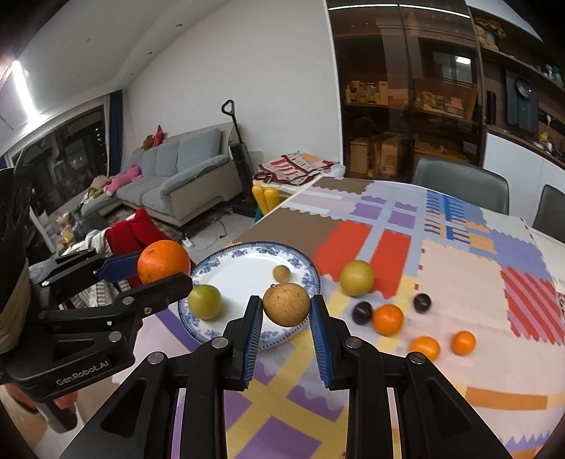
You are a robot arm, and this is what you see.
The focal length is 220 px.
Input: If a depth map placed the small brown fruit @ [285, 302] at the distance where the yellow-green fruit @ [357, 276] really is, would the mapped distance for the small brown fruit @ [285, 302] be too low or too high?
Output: too high
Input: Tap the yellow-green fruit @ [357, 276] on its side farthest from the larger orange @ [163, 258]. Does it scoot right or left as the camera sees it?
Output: left
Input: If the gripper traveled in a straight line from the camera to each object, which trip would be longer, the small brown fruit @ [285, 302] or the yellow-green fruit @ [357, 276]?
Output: the yellow-green fruit
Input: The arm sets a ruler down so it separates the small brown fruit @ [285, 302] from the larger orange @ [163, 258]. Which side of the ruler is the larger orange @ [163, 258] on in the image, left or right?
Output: left
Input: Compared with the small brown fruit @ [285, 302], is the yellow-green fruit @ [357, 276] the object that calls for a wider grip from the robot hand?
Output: yes
